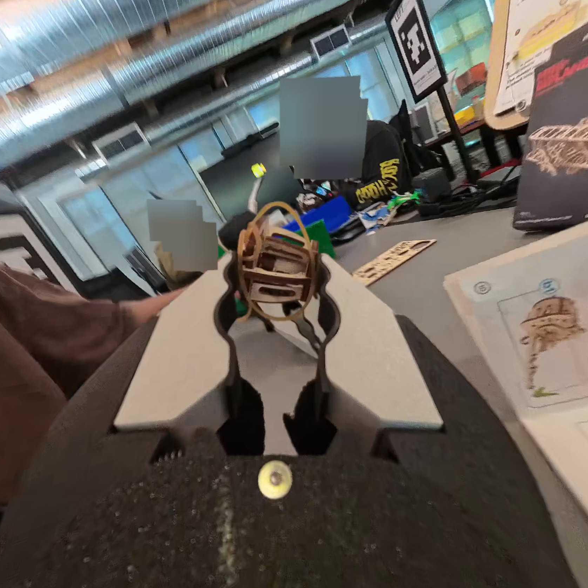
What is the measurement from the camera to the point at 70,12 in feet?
6.416

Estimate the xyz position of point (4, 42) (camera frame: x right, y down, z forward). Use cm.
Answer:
(-211.3, -182.9, 187.8)

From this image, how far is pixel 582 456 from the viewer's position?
0.451ft

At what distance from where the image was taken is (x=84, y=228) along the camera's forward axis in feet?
15.076

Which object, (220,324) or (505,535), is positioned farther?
(220,324)

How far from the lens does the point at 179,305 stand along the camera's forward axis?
3.77 inches

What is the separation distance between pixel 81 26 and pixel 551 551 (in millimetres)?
3428

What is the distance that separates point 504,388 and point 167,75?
13.303ft

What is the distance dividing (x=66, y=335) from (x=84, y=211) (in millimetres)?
5537

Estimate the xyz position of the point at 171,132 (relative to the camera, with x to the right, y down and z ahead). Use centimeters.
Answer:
(-190.2, -248.9, 415.4)

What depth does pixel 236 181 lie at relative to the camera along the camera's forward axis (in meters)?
3.870

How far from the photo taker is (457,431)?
0.209 ft

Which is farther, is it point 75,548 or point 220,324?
point 220,324

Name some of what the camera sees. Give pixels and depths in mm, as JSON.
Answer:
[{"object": "small wooden model assembly", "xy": [277, 269], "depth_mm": 142}, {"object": "brown sleeve", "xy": [17, 330], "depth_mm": 333}, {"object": "instruction booklet", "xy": [541, 342], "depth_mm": 152}, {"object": "kit box", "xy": [570, 149], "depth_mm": 296}]

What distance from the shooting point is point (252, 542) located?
4.4 centimetres

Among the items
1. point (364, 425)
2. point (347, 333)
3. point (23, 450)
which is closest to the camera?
point (364, 425)

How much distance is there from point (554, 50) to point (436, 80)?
0.748 metres

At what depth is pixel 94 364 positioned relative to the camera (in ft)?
1.236
